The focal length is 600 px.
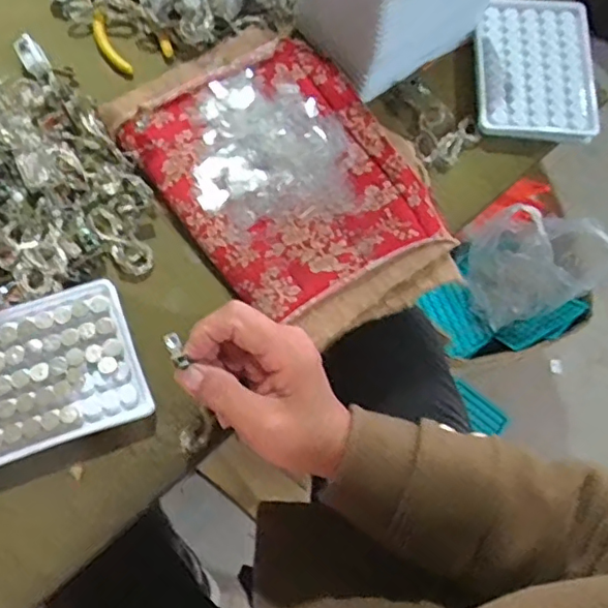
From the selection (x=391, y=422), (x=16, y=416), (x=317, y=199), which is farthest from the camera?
(x=317, y=199)

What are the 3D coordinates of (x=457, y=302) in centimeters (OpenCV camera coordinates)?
(23.3, -0.2, 92.4)

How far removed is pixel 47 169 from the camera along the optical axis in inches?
16.00

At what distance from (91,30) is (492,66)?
0.318m

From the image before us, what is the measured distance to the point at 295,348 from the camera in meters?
0.334

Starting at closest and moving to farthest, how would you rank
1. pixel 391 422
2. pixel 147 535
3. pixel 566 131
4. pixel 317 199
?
pixel 391 422, pixel 317 199, pixel 566 131, pixel 147 535

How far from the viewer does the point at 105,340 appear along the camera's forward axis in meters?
0.381

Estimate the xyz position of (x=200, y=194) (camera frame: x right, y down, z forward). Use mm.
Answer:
(-73, -76, 419)

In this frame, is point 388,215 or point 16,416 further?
point 388,215

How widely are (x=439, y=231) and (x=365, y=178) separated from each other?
0.066 meters

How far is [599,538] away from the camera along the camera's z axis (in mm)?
351

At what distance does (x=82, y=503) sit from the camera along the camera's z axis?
14.28 inches

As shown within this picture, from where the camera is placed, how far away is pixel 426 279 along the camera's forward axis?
0.432 m

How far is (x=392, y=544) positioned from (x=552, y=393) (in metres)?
0.937

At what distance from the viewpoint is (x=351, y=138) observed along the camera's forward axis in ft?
1.463

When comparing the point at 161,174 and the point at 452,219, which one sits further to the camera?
the point at 452,219

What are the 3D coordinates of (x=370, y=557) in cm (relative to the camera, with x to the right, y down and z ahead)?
(5.2, 19.7, 46.1)

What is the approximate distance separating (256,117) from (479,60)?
19.2cm

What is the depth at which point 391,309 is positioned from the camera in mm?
428

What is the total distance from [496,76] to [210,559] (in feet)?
2.790

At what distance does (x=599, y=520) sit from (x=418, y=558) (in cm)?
11.1

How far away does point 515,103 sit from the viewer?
48.3 centimetres
